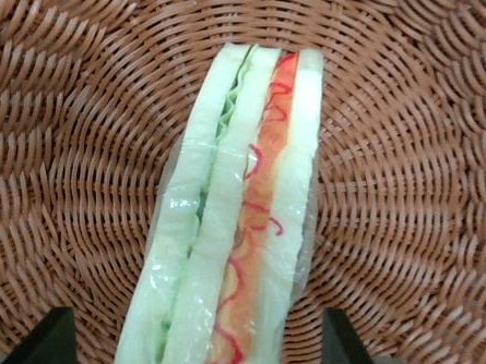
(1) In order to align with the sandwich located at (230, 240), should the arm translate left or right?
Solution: Right.
